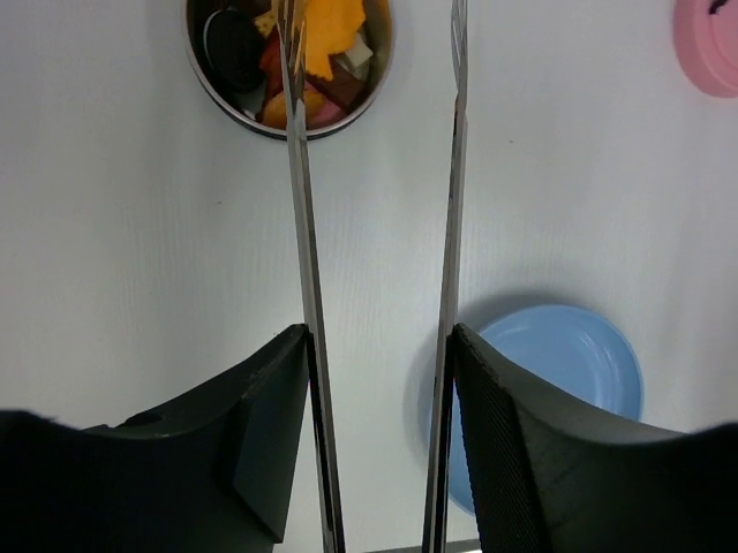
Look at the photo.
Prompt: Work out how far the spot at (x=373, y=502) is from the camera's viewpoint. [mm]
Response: 388

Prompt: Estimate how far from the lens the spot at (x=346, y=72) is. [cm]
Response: 28.3

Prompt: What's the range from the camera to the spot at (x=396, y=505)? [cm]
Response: 39.3

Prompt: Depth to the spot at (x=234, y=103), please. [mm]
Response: 299

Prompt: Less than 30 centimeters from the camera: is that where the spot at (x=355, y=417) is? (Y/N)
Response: N

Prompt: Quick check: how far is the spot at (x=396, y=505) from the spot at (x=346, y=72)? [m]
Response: 0.350

